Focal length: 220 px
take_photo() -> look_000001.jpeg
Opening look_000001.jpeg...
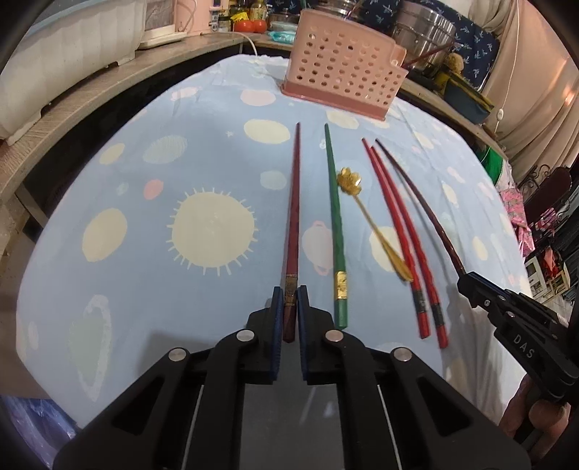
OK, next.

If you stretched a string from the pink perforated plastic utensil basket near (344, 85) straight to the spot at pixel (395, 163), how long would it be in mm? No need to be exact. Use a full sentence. The real-world distance between the pink perforated plastic utensil basket near (344, 85) and the spot at pixel (395, 163) is approximately 148 millimetres.
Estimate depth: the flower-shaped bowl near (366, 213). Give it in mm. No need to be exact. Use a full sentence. The camera sees the flower-shaped bowl near (366, 213) at a depth of 192 millimetres.
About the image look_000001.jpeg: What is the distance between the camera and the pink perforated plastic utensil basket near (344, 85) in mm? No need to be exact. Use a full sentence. Measured from the camera, the pink perforated plastic utensil basket near (344, 85) is 275 millimetres away.
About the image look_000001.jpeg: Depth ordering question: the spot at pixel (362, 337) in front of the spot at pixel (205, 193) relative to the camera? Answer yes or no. Yes.
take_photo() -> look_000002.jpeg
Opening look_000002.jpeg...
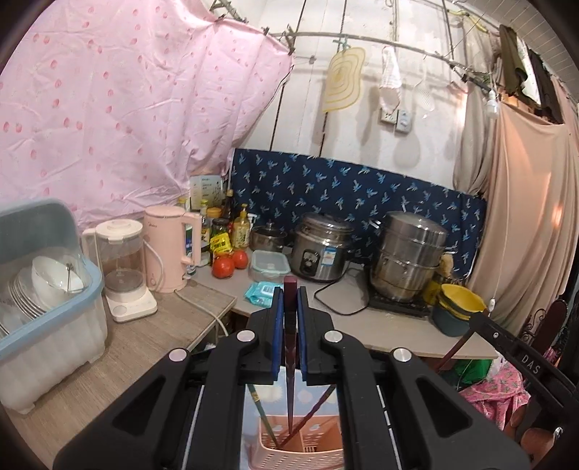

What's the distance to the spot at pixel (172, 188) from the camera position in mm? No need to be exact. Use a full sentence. From the lens, the spot at pixel (172, 188) is about 801 millimetres away.
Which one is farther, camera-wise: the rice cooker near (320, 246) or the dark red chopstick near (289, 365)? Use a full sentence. Seen from the camera, of the rice cooker near (320, 246) and the dark red chopstick near (289, 365) the further one is the rice cooker.
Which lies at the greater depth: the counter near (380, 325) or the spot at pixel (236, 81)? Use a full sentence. Of the counter near (380, 325) and the spot at pixel (236, 81), the one farther from the camera is the spot at pixel (236, 81).
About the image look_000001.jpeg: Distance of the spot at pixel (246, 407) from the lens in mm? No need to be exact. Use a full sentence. From the lens, the spot at pixel (246, 407) is about 97 millimetres away.
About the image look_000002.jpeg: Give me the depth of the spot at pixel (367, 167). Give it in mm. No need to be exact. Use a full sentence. Measured from the camera, the spot at pixel (367, 167) is 1017 millimetres away.
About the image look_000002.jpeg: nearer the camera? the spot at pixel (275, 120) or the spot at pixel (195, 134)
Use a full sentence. Of the spot at pixel (195, 134) and the spot at pixel (275, 120), the one nearer the lens is the spot at pixel (195, 134).
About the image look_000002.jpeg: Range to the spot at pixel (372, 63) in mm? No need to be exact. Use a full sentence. From where the picture was taken, the spot at pixel (372, 63) is about 953 millimetres away.
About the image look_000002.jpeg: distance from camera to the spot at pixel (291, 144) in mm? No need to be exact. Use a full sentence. The scene depth at the spot at pixel (291, 144) is 1190 millimetres.
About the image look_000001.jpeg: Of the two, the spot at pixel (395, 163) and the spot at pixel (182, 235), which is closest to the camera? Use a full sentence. In the comparison between the spot at pixel (395, 163) and the spot at pixel (182, 235), the closer to the camera is the spot at pixel (182, 235).
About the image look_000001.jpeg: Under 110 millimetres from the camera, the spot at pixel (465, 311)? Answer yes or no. No.
